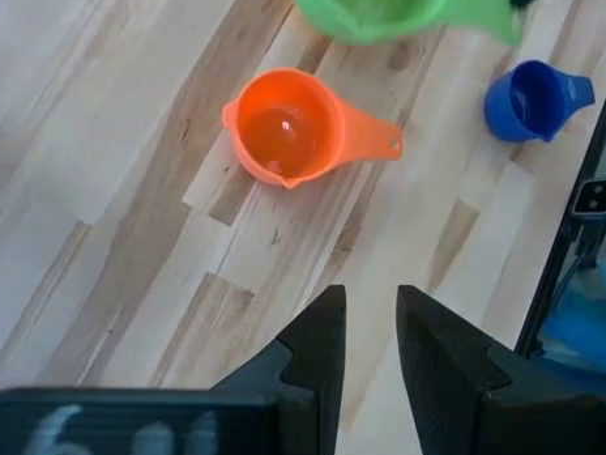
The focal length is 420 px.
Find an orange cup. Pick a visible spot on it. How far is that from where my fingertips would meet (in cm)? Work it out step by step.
Where the fingertips would meet: at (376, 306), depth ≈ 11.0 cm
Orange cup: at (301, 132), depth ≈ 36.7 cm
Forward = object depth − fingertip depth = 36.7 − 11.0 = 25.7 cm
Right of the fingertips ≈ -4.1 cm
Down from the fingertips ≈ -10.5 cm
Straight-line distance = √(forward² + right² + down²) = √(25.7² + (-4.1)² + (-10.5)²) = 28.1 cm
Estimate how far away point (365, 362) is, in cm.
38.7
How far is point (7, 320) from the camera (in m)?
0.295
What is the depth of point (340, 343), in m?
0.076
